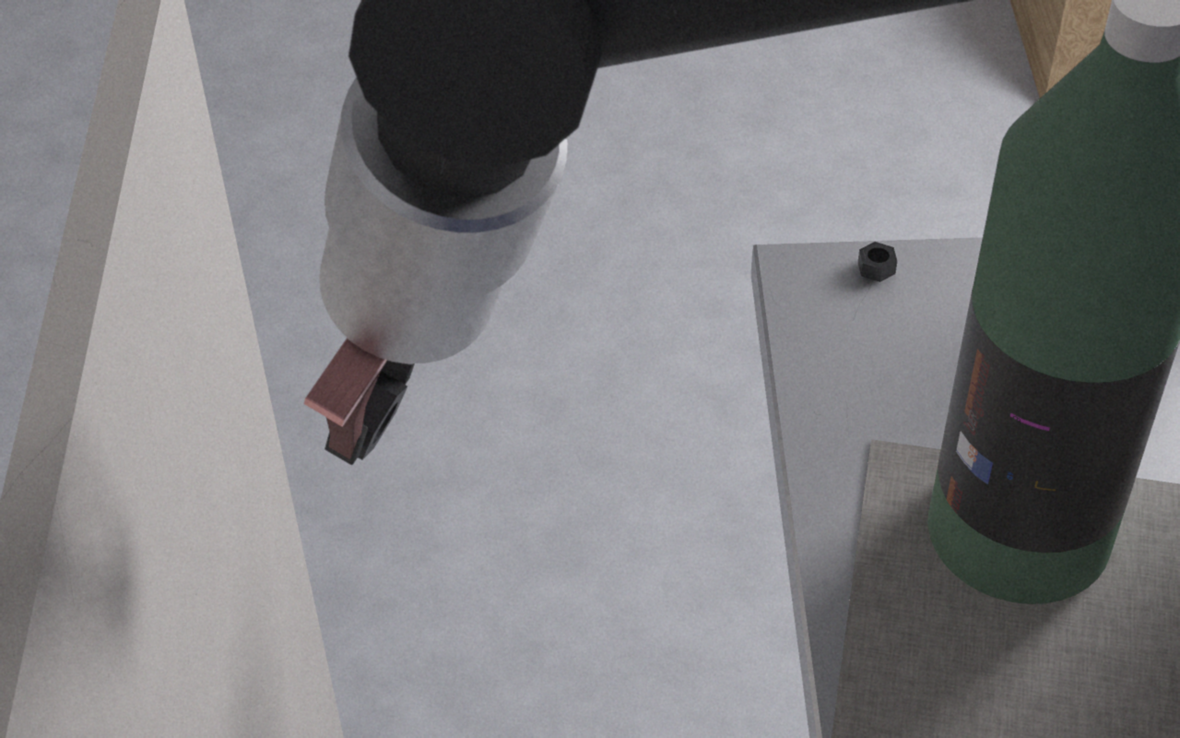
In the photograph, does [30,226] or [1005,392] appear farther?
[30,226]

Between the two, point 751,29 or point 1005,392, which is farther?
point 1005,392

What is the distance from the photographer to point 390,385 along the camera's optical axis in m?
0.763

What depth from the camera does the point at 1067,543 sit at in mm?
827

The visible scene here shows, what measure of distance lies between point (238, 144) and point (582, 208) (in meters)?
0.482

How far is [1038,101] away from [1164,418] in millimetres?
284

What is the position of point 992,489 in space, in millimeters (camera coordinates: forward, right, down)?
(814, 178, 53)

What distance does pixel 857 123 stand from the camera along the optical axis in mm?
2478

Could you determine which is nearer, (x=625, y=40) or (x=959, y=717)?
(x=625, y=40)

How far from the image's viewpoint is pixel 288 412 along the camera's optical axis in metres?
2.143

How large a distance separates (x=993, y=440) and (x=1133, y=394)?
6.5 cm

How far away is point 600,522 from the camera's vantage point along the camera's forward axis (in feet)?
6.653

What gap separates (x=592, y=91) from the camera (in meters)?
2.531

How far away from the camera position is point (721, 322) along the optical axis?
2.231m

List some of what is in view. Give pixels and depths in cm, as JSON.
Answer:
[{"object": "bottle", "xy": [1067, 321], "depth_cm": 72.4}]

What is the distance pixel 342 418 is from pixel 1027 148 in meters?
0.281

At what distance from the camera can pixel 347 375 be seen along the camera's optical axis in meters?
0.651

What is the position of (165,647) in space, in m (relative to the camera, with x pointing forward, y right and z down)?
(0.824, -0.190, 0.125)
